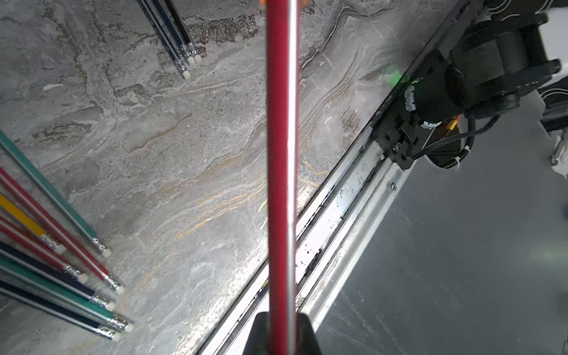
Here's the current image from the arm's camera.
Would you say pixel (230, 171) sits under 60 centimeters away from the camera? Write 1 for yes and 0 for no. 1
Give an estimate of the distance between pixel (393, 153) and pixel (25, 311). 39.4 centimeters
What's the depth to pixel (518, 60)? 27.8 centimeters
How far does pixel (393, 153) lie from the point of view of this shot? 36.7 centimeters
